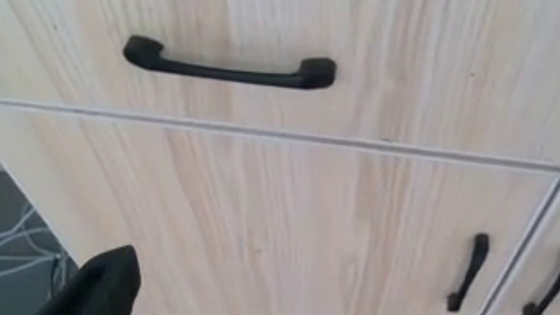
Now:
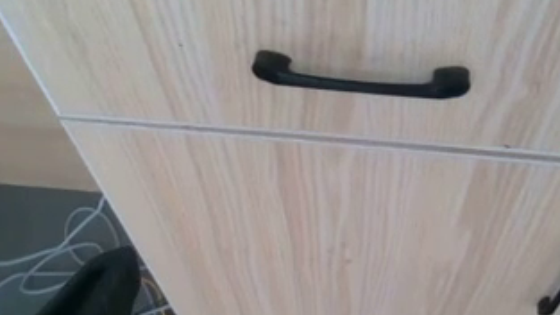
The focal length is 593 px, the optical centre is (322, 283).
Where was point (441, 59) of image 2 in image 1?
[306, 51]
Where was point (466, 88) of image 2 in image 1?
[330, 80]
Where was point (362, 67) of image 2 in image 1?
[232, 55]
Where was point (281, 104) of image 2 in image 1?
[162, 91]
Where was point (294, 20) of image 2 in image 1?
[159, 6]
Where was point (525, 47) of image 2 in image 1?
[383, 41]
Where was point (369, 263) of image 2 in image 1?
[279, 254]
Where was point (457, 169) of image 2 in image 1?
[343, 161]
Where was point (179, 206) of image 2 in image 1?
[86, 190]
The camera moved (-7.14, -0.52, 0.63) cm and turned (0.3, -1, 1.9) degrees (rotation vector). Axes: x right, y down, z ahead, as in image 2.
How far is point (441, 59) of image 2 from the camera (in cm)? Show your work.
Same point in image 1: (306, 51)
Lens distortion: small
With the camera's turn undone = (306, 51) rotated by (-0.3, 1, -1.9) degrees = (309, 55)
Parallax in x = 309 − 441 = -132 px
Pixels from centre = 309 − 322 = -13 px
Depth = (focal length × move right − pixels from centre × move ahead) / parallax = (593 × (-7.14) − (-13) × 0.63) / (-132) = (-4234.02 − (-8.19)) / (-132) = -4225.83 / (-132) = 32.0 cm
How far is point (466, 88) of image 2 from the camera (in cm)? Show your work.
Same point in image 1: (330, 80)
Lens distortion: small
With the camera's turn undone = (330, 80) rotated by (-0.3, 1, -1.9) degrees = (334, 83)
Parallax in x = 334 − 466 = -132 px
Pixels from centre = 334 − 322 = 12 px
Depth = (focal length × move right − pixels from centre × move ahead) / parallax = (593 × (-7.14) − 12 × 0.63) / (-132) = (-4234.02 − 7.56) / (-132) = -4241.58 / (-132) = 32.1 cm
